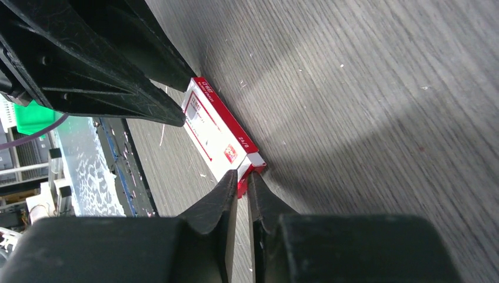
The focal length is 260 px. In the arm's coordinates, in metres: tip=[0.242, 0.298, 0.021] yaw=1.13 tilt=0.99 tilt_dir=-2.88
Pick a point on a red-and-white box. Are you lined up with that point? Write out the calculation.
Red-and-white box: pixel (228, 150)
Where the gripper would land, going straight down: (241, 175)
Error right in the picture: about -0.011 m
Error up in the picture: about 0.014 m
Picture right, in the arm's axes = (cos(yaw), sin(yaw)) = (cos(1.13), sin(1.13)) = (0.427, 0.904)
Picture up, in the arm's axes = (-sin(yaw), cos(yaw)) = (-0.904, 0.427)
Move = error right * picture right + error up * picture up = -0.011 * (0.427, 0.904) + 0.014 * (-0.904, 0.427) = (-0.017, -0.004) m
Goal = tip + move = (0.242, 0.298) + (-0.017, -0.004) = (0.225, 0.294) m
Length of the move = sqrt((-0.017)^2 + (-0.004)^2) = 0.017 m
Lined up (within 0.02 m)? 0.017 < 0.02, so yes
